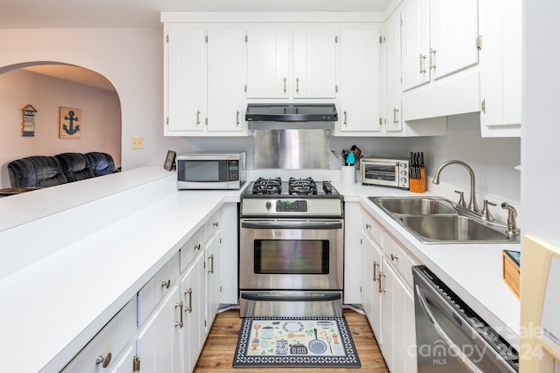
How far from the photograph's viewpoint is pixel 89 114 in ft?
21.3

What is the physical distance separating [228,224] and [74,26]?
2.31 m

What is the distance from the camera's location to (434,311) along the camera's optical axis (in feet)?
3.45

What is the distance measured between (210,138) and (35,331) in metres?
2.45

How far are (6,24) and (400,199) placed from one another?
11.7ft

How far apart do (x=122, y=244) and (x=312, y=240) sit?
137cm

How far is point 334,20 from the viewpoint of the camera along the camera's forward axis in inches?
104

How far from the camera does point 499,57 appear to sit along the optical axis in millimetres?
1246

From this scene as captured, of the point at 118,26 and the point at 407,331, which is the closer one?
the point at 407,331

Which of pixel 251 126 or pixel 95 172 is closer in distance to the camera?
pixel 251 126

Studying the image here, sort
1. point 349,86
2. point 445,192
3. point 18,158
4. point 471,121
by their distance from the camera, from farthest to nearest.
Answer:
1. point 18,158
2. point 349,86
3. point 445,192
4. point 471,121

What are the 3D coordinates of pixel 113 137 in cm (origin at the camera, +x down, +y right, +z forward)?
(-104, -353, 700)

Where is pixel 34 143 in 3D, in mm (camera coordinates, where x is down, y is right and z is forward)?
(-656, -3742, 5036)

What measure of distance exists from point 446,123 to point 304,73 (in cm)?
114

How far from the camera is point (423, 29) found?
6.35ft

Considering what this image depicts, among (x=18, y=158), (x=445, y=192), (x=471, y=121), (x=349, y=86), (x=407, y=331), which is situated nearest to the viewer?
(x=407, y=331)

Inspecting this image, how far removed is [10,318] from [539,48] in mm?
1153

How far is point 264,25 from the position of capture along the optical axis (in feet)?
8.67

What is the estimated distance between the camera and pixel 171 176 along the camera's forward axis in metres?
2.52

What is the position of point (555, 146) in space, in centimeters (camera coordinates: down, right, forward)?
(-5, 36, 43)

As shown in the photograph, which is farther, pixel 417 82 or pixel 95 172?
pixel 95 172

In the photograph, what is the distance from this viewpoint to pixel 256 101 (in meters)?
2.68

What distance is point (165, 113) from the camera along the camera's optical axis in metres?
2.67
